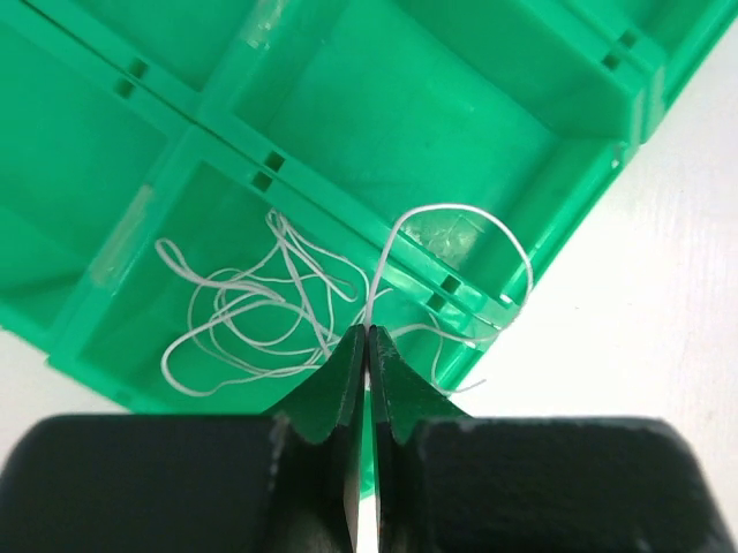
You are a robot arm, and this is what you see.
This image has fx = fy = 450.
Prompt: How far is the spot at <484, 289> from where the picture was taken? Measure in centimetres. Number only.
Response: 23.2

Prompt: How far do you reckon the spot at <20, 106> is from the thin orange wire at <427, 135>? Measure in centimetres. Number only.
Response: not visible

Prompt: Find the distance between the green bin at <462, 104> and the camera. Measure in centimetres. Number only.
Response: 24.9

